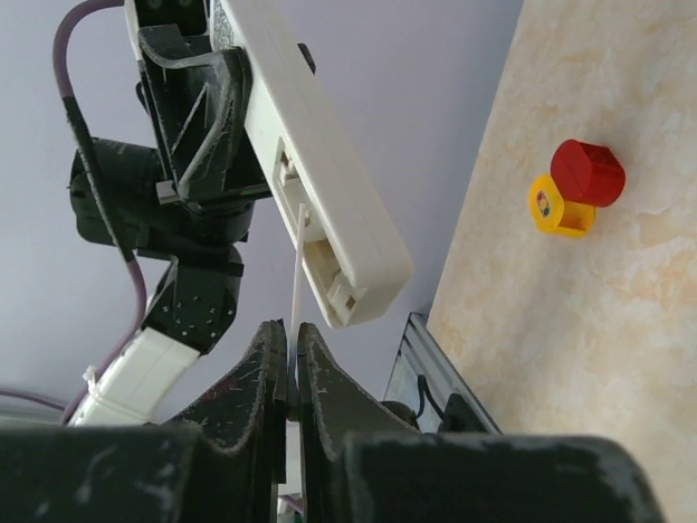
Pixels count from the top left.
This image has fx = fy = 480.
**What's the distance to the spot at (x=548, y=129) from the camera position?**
20.7 in

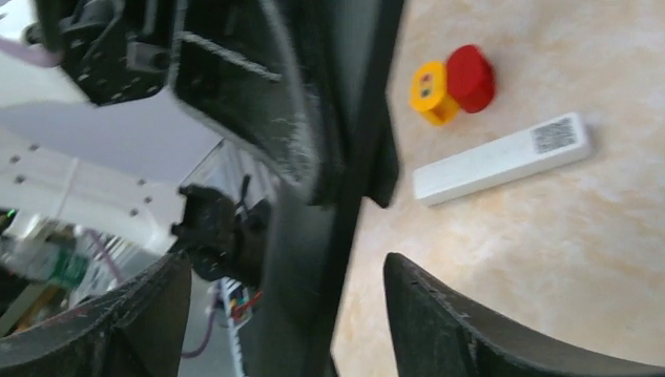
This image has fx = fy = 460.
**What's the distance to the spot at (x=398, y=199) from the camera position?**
19.0 in

